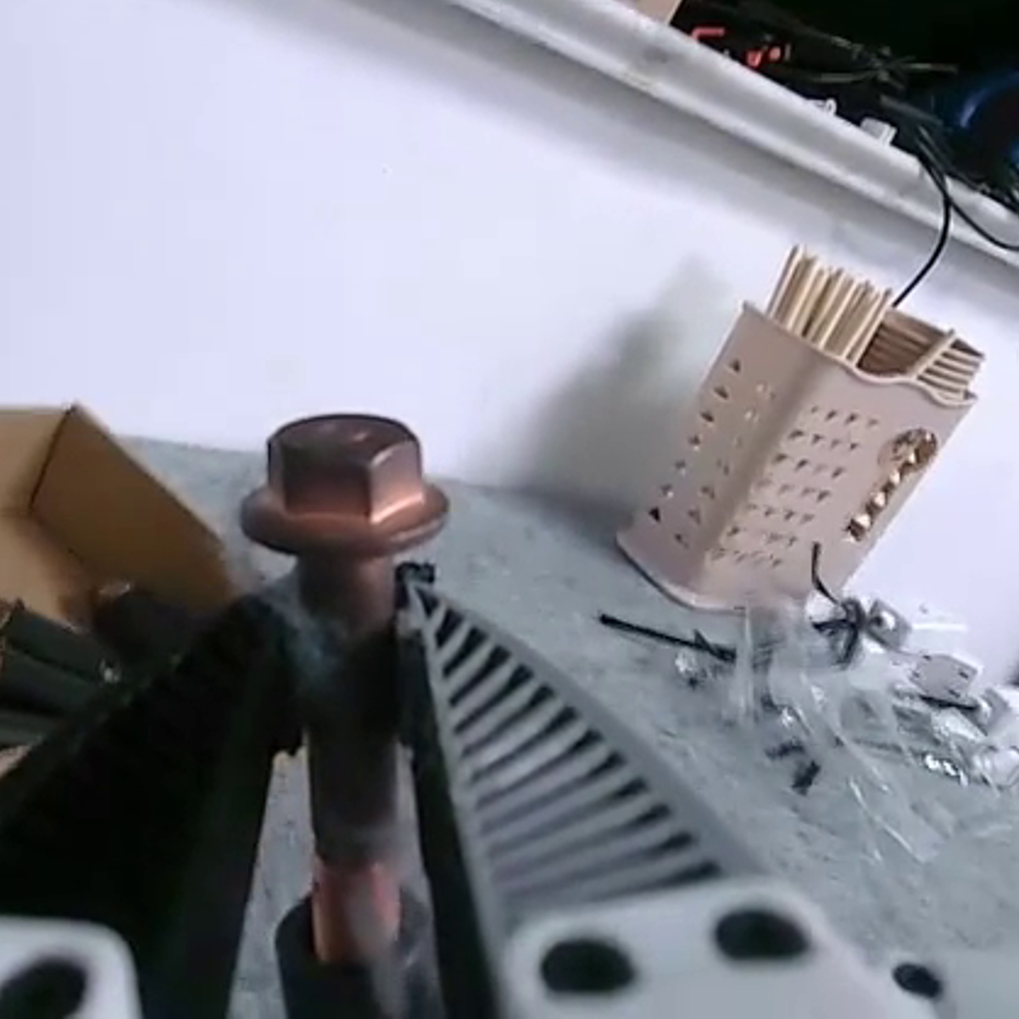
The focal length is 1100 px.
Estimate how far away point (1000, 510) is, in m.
0.903
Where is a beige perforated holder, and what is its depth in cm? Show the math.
Pixel: (803, 452)
Edges: (720, 605), (852, 366)
Apparent size = sqrt((852 - 720)^2 + (605 - 366)^2) = 273 px
Physical size: about 14.9 cm
Depth = focal length * physical size / apparent size = 1100 * 14.9 / 273 = 60.0 cm
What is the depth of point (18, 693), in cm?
30.9
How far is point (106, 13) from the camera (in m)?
0.425
